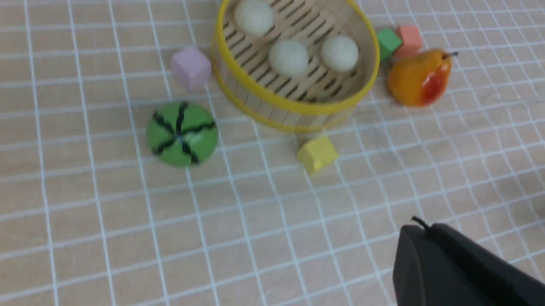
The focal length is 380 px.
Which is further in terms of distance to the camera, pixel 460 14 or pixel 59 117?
pixel 460 14

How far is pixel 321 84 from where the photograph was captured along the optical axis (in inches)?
20.55

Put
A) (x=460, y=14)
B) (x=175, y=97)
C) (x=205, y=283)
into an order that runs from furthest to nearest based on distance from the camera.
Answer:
(x=460, y=14) > (x=175, y=97) > (x=205, y=283)

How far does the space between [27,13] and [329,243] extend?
459 millimetres

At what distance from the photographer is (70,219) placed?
0.392 metres

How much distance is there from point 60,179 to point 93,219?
5.6 cm

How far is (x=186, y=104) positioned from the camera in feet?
1.315

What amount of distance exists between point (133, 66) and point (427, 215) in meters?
0.427

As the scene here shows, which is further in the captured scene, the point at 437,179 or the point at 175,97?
the point at 437,179

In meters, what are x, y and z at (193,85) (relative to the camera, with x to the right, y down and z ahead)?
(-0.101, -0.091, 0.482)

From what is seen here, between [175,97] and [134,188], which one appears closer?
[134,188]

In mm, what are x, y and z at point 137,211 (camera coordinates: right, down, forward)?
(-147, 58, 413)

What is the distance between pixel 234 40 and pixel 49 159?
26.2 cm

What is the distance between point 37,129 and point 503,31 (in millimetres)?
789

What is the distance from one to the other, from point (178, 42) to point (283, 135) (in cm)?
18.7

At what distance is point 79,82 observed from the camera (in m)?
0.452

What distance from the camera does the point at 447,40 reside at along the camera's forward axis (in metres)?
0.675

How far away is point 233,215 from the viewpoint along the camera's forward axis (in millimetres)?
441

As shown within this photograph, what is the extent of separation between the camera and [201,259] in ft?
1.353

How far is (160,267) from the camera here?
0.398m

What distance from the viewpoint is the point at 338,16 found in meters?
0.572

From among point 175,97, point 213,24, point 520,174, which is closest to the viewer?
point 175,97

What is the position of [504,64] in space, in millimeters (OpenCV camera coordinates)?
(413, -168, 694)
